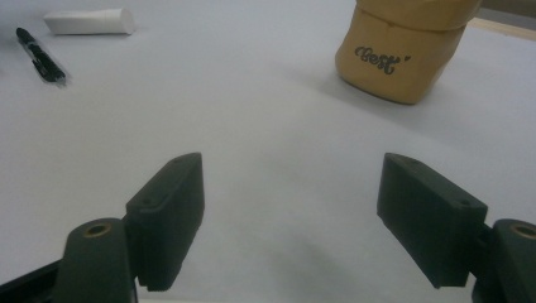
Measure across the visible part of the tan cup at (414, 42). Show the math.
Actual size ≈ 7.3 cm
Endpoints: (351, 18), (450, 56)
Size in pixels = √((450 - 351)² + (56 - 18)²) = 106 px
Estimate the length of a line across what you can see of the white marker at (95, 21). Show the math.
Actual size ≈ 9.2 cm
Endpoints: (46, 24), (133, 20)
Size in pixels = √((133 - 46)² + (24 - 20)²) = 87 px
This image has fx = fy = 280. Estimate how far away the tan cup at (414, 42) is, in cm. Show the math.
Depth = focal length × actual size / size in pixels = 280 × 7.3 / 106 = 19.3 cm
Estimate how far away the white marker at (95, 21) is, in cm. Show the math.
Depth = focal length × actual size / size in pixels = 280 × 9.2 / 87 = 29.6 cm
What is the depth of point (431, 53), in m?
0.18
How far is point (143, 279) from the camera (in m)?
0.07
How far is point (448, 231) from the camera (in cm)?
6.7
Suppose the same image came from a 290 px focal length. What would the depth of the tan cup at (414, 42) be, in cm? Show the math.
Depth = focal length × actual size / size in pixels = 290 × 7.3 / 106 = 20.0 cm
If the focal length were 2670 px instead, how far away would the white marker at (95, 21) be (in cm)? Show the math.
Depth = focal length × actual size / size in pixels = 2670 × 9.2 / 87 = 282.3 cm
